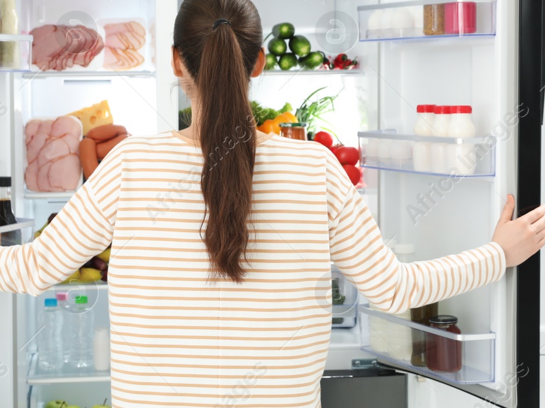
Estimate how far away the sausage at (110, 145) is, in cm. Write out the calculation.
Edges: (98, 159), (127, 132)
Real size ~ 10.7 cm
Size in the image = sqrt((127 - 98)**2 + (159 - 132)**2) = 40 px
Focal length ~ 770 px
Distance from the camera = focal length * real size / size in the image = 770 * 10.7 / 40 = 206.0 cm
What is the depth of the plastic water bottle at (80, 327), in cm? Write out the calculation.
Edges: (82, 294), (81, 370)
Real size ~ 20.4 cm
Size in the image = sqrt((82 - 81)**2 + (370 - 294)**2) = 76 px
Distance from the camera = focal length * real size / size in the image = 770 * 20.4 / 76 = 206.7 cm
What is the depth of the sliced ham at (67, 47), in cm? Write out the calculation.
Edges: (32, 47), (104, 47)
Real size ~ 19.0 cm
Size in the image = 104 - 32 = 72 px
Distance from the camera = focal length * real size / size in the image = 770 * 19.0 / 72 = 203.2 cm
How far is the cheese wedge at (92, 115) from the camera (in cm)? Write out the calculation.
Edges: (70, 115), (107, 100)
Real size ~ 11.0 cm
Size in the image = sqrt((107 - 70)**2 + (115 - 100)**2) = 40 px
Distance from the camera = focal length * real size / size in the image = 770 * 11.0 / 40 = 211.8 cm
